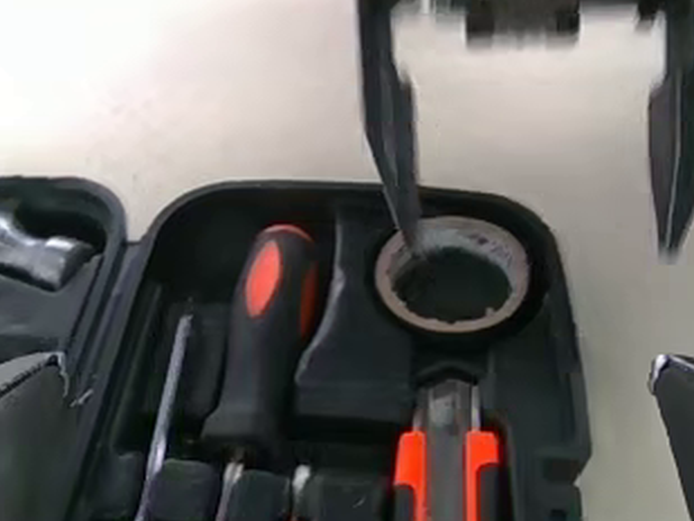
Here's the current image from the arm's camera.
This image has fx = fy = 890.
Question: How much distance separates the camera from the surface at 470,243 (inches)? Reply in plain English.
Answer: The range from the camera to the surface at 470,243 is 12.1 inches.

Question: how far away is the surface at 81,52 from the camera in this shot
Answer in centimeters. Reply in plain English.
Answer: The surface at 81,52 lies at roughly 43.9 centimeters from the camera.

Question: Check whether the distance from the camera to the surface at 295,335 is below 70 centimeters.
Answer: yes

